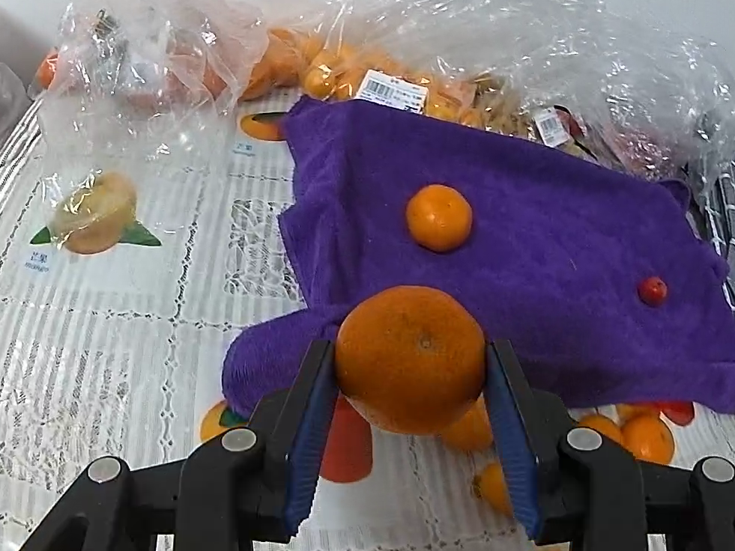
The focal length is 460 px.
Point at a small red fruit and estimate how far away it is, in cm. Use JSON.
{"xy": [652, 291], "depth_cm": 32.9}
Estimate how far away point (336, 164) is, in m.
0.29
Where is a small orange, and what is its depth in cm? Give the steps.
Pixel: (436, 213)
Edges: (415, 194), (463, 242)
Apparent size = √((463 - 415)² + (242 - 194)²) = 68 px
Real size ≈ 4.3 cm
Distance = focal length · real size / apparent size = 460 · 4.3 / 68 = 29.1 cm
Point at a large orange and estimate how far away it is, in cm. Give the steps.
Pixel: (407, 349)
Edges: (335, 360), (484, 360)
Apparent size = 484 - 335 = 149 px
Real size ≈ 3.8 cm
Distance = focal length · real size / apparent size = 460 · 3.8 / 149 = 11.7 cm
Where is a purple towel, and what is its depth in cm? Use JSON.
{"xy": [557, 257], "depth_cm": 34.0}
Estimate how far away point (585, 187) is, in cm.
40.0
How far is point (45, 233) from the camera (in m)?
0.22
